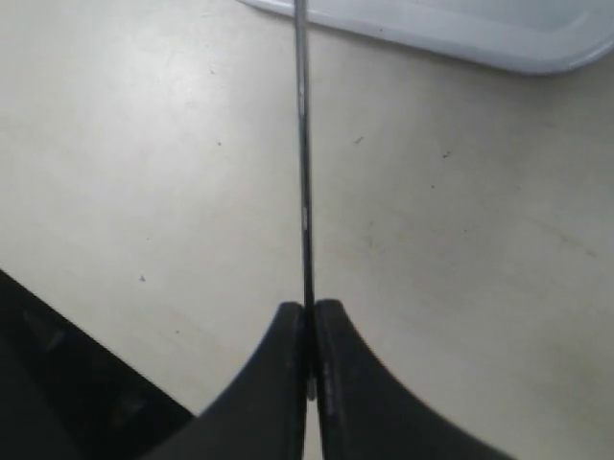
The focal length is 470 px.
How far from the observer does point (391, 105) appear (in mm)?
213

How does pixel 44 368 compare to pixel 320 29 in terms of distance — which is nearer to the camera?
pixel 320 29

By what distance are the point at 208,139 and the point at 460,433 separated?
0.720 feet

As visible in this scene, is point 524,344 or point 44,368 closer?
point 524,344

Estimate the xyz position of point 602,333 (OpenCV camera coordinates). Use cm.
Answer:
(10.7, 4.5, 17.3)

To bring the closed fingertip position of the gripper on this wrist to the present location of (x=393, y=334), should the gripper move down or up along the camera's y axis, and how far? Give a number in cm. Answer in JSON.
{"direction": "down", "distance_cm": 2.1}

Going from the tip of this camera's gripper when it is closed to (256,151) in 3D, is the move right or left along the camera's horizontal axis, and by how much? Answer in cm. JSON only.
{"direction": "left", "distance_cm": 2.7}

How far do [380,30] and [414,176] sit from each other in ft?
0.216

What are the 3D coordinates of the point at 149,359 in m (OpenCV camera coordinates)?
(-0.089, 0.085, 0.270)

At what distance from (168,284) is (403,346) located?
0.135 meters

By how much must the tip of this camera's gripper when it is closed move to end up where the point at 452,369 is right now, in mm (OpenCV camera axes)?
(59, 32, 76)

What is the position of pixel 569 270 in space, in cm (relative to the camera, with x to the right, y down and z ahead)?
(9.9, 2.2, 17.9)

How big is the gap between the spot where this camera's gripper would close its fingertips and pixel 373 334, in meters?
0.098

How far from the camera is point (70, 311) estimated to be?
30.1 centimetres

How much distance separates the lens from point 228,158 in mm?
252

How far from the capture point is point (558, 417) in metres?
0.178

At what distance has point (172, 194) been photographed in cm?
26.8

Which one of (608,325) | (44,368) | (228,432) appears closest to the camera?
(228,432)

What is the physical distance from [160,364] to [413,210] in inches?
6.54

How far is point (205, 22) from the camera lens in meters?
0.263

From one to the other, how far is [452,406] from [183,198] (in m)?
0.170

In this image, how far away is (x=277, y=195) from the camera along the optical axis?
0.778 feet

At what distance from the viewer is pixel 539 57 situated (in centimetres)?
17.9

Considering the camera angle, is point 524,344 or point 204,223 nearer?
point 524,344

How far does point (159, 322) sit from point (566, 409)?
0.201m

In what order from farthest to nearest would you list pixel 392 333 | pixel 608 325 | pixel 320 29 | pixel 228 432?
pixel 320 29 → pixel 392 333 → pixel 608 325 → pixel 228 432

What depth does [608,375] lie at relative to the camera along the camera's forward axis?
172 mm
